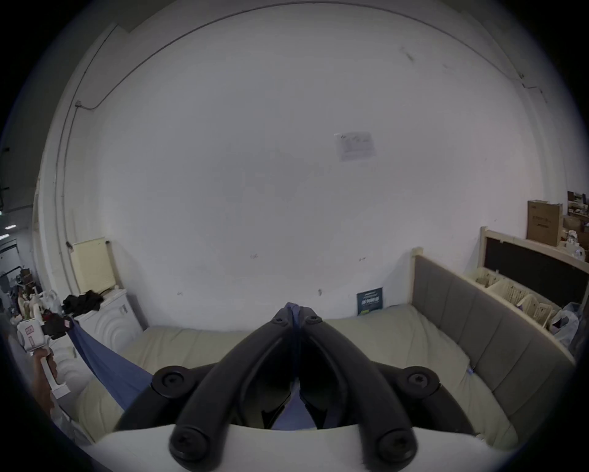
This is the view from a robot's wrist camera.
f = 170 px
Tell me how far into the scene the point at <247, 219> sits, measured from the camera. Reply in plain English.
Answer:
Relative to the camera, the point at <247, 219> sits at a depth of 95.0 cm.
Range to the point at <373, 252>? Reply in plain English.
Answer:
Along the camera's viewing axis, the point at <373, 252> is 95.1 cm out.
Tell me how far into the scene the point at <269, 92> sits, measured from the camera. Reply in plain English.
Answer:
The estimated depth of the point at <269, 92> from the camera is 82.5 cm.
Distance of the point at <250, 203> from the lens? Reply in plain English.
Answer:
Relative to the camera, the point at <250, 203> sits at a depth of 93.6 cm.
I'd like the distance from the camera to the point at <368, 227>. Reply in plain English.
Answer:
The range from the camera to the point at <368, 227> is 93.0 cm.
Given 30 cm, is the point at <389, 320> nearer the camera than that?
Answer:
No.
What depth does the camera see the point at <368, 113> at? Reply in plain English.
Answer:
Judging by eye, the point at <368, 113> is 81.6 cm from the camera.
